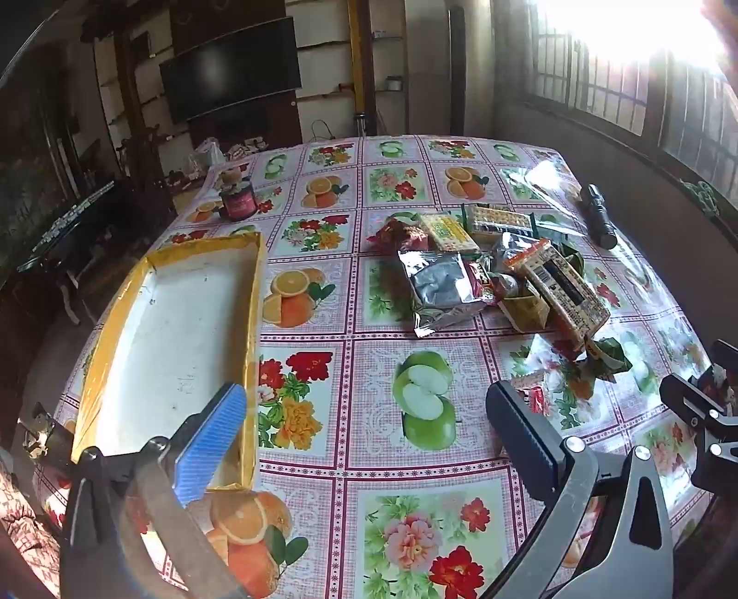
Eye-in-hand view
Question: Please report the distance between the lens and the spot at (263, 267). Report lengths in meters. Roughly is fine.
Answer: 0.32 meters.

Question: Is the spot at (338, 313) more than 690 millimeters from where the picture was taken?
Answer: Nope.

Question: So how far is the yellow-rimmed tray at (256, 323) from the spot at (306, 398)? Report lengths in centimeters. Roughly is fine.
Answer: 9 centimeters.

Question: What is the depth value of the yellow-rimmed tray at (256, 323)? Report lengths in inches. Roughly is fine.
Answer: 10 inches.

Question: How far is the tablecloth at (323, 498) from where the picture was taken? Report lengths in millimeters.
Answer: 153 millimeters.

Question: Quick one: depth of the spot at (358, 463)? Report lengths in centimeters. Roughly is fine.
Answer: 17 centimeters.

